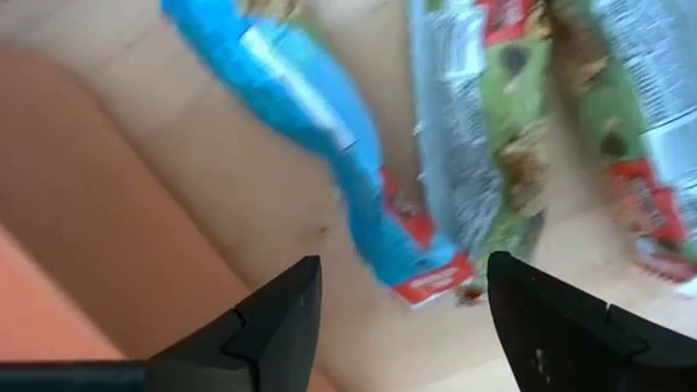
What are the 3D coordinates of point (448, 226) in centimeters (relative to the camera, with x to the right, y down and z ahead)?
(3.2, 1.0, 12.9)

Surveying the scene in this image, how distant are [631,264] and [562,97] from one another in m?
0.07

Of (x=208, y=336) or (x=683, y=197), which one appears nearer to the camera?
(x=208, y=336)

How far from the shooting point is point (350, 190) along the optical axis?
0.415 feet

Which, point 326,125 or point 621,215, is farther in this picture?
point 621,215

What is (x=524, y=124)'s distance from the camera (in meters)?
0.11

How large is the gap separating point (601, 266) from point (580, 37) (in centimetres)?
8.6

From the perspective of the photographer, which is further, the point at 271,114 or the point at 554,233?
the point at 554,233

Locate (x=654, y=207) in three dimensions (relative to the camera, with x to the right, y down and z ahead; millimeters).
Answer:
(91, 3, 119)

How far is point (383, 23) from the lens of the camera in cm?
13.0

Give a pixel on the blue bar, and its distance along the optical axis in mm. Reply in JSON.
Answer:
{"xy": [295, 88], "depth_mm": 115}

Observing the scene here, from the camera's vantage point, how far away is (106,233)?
109 mm

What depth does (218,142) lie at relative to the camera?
147 millimetres

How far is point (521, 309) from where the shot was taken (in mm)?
86

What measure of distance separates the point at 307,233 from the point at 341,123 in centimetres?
5.3

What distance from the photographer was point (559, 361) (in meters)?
0.07

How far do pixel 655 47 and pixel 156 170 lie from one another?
16.1 centimetres

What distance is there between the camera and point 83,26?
0.449 feet
